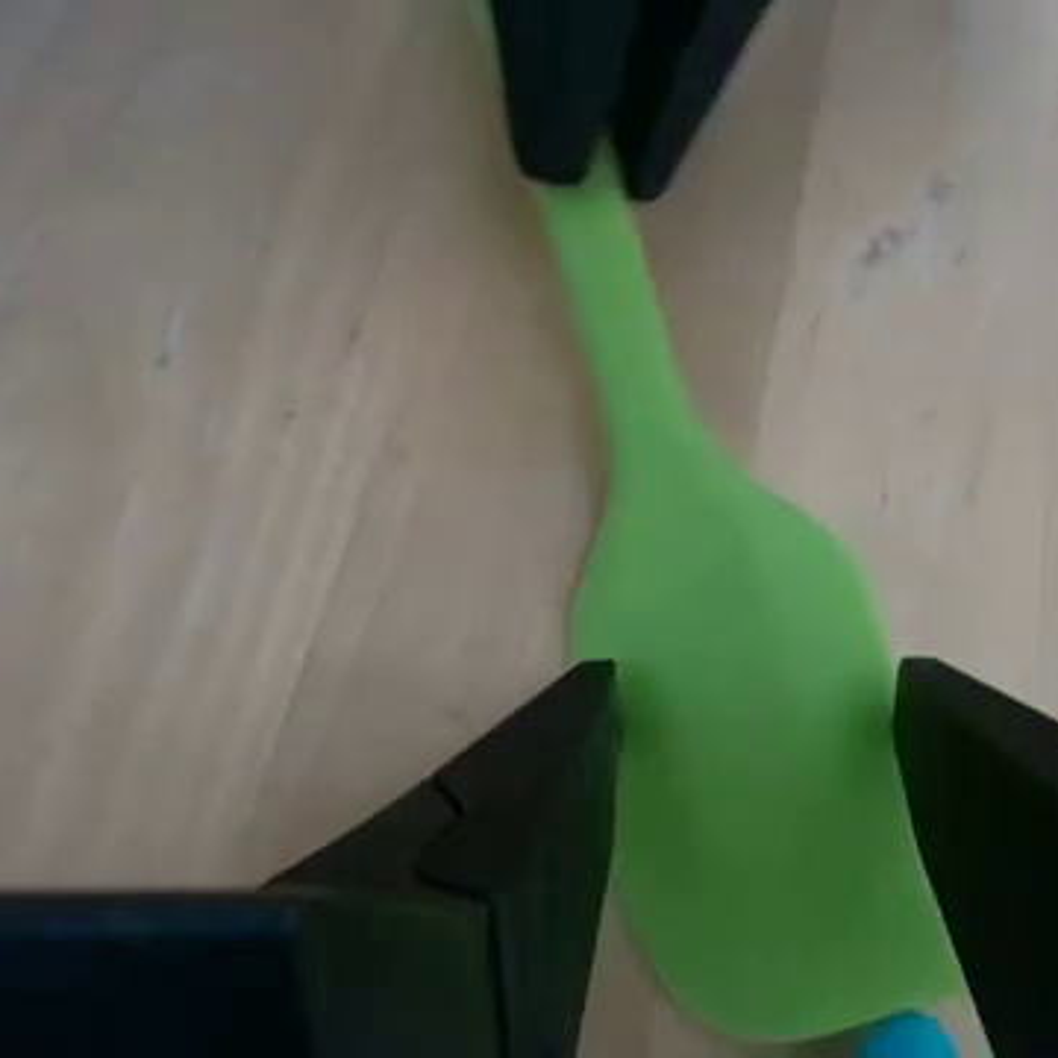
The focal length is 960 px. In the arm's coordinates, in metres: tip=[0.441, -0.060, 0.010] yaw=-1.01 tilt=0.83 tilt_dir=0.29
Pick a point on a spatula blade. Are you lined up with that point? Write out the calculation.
Spatula blade: at (727, 706)
Spot straight below the gripper: (732, 714)
Gap right in the image ≈ 0.000 m
Gap up in the image ≈ 0.001 m
Image right, in the arm's axes = (cos(yaw), sin(yaw)) = (cos(-1.01), sin(-1.01)) = (0.532, -0.847)
Image up, in the arm's axes = (-sin(yaw), cos(yaw)) = (0.847, 0.532)
Move = gap right × image right + gap up × image up = 0.000 × (0.532, -0.847) + 0.001 × (0.847, 0.532) = (0.001, 0.001) m
New position = tip + move = (0.441, -0.060) + (0.001, 0.001) = (0.442, -0.059) m
Length of the move = √(0.001² + 0.001²) = 0.001 m
Lined up (within 0.02 m)? 0.001 < 0.02, so yes
